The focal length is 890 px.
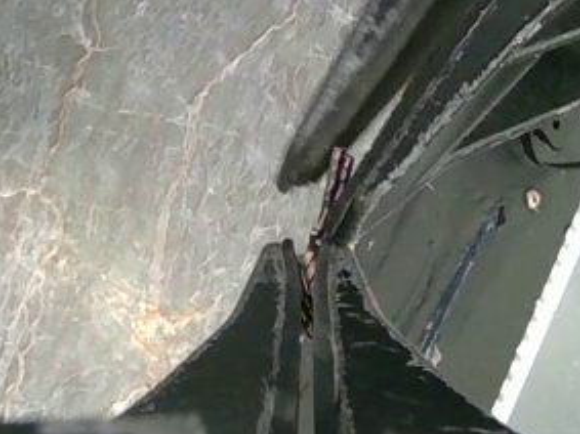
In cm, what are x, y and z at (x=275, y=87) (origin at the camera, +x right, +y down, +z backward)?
(-0.5, -5.1, -34.5)

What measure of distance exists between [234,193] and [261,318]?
0.749 feet

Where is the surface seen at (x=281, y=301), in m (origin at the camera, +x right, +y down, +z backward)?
(-0.001, 0.011, -0.113)

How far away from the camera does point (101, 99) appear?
0.301 m

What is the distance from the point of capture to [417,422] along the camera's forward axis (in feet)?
0.252

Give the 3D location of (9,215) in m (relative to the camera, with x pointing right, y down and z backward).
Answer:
(-0.088, -0.001, -0.283)

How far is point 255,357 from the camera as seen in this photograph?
3.73 inches

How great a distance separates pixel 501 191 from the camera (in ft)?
1.371

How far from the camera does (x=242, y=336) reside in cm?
10.2

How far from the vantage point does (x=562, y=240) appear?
1.463 ft

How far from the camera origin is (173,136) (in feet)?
1.042

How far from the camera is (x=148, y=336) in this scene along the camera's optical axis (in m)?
0.312

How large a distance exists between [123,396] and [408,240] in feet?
0.465

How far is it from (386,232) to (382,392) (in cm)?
29.4

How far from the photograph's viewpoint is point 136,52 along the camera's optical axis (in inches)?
12.14

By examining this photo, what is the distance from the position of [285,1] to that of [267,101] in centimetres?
4.2
